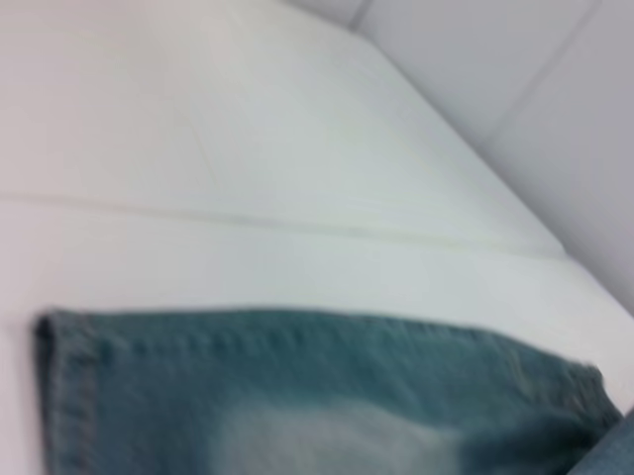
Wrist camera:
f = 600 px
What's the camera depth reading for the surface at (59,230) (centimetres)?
36.4 centimetres
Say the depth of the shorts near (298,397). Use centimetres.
36.1 centimetres
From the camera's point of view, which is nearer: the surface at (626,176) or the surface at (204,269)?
The surface at (204,269)
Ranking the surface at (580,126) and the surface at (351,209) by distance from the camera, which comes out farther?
The surface at (580,126)
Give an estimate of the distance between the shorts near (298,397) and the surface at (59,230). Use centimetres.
17.4 centimetres
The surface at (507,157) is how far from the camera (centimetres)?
102.1 centimetres
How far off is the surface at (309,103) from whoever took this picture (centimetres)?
78.3 centimetres
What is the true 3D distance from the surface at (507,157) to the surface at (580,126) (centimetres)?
12.2 centimetres
